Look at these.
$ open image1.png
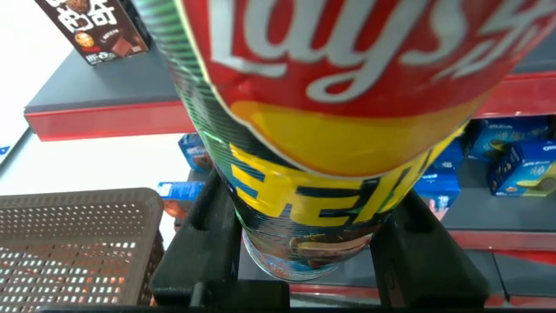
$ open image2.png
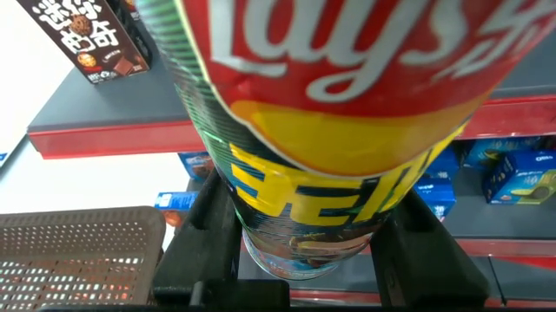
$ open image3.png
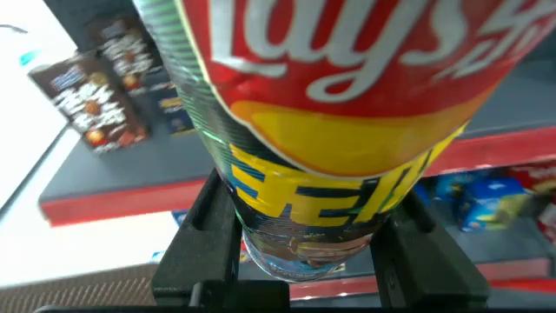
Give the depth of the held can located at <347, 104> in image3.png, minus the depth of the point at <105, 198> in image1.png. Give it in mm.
-289 mm.
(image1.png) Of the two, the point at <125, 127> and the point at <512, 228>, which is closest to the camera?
The point at <125, 127>.
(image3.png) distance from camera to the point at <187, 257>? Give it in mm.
71 mm.
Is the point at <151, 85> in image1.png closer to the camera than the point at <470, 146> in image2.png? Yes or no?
Yes.
